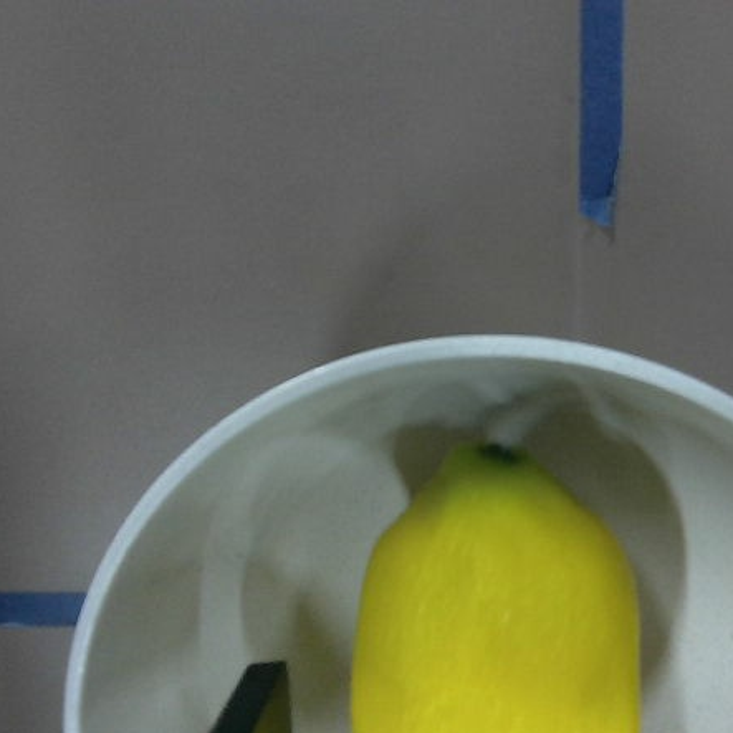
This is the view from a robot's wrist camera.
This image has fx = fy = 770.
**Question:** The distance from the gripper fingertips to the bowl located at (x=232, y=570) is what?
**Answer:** 7.2 centimetres

